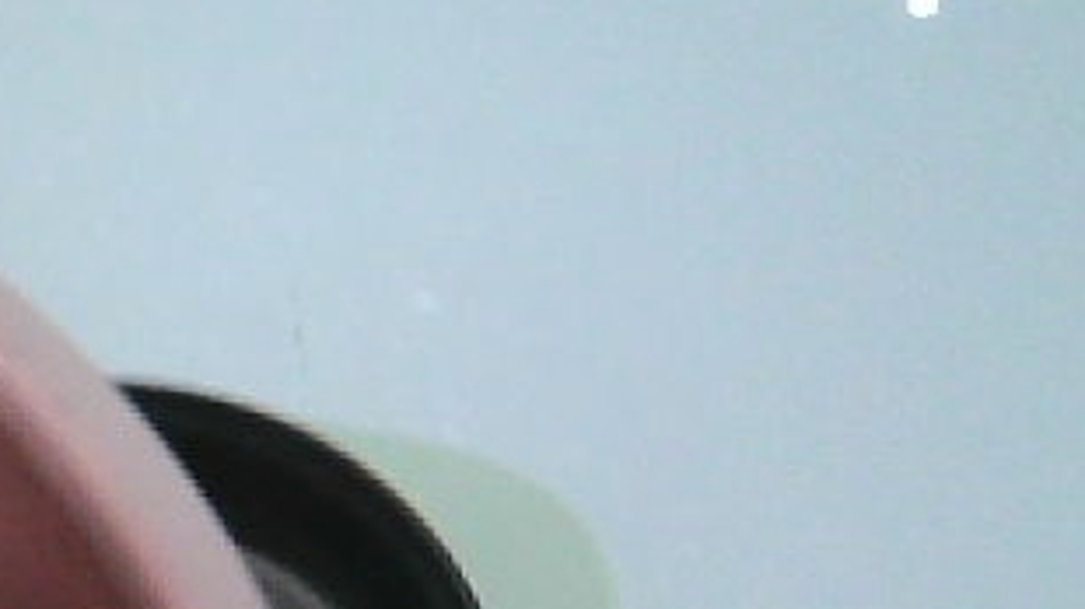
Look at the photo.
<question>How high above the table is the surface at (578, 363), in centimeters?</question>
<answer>0.0cm</answer>
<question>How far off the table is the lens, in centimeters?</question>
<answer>33.6cm</answer>
